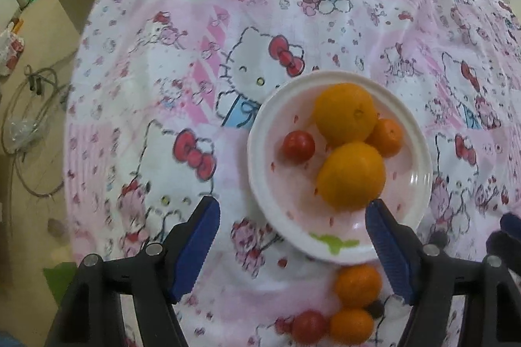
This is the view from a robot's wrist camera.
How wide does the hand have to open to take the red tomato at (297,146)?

3.0 cm

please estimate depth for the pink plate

20.8 cm

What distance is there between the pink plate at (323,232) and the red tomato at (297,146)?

8.3 cm

